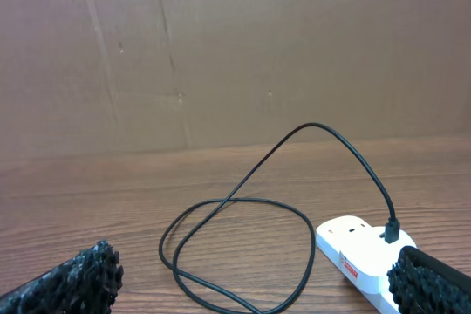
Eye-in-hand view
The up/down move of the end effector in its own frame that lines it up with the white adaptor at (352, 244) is 121 millimetres down.
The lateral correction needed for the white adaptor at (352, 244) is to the right.
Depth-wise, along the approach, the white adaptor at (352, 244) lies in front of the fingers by 142 millimetres.
